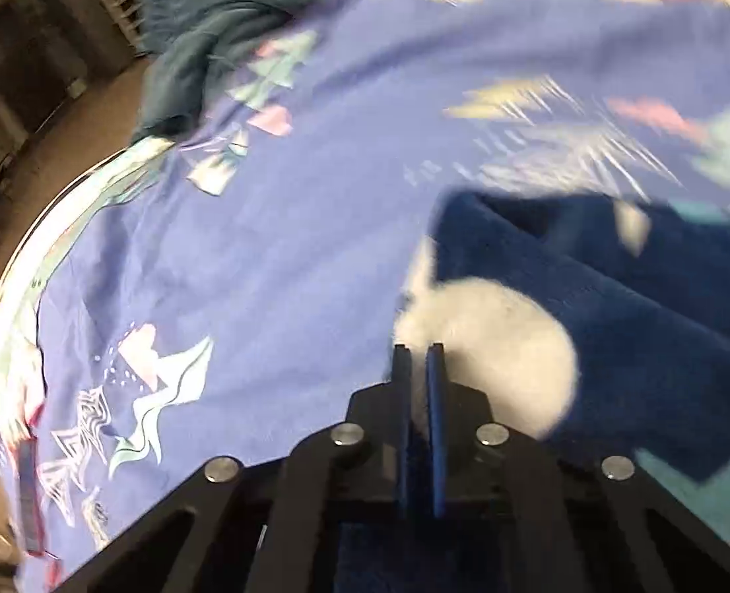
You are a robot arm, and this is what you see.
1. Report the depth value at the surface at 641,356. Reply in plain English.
The distance between the lens and the surface at 641,356 is 0.092 m.
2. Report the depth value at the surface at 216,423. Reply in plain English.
The distance between the lens and the surface at 216,423 is 0.212 m.
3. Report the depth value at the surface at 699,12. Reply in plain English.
The distance between the lens and the surface at 699,12 is 0.215 m.
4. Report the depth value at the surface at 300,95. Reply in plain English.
The distance between the lens and the surface at 300,95 is 0.464 m.
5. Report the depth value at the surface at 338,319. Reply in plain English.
The distance between the lens and the surface at 338,319 is 0.198 m.
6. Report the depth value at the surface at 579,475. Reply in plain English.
The distance between the lens and the surface at 579,475 is 0.068 m.
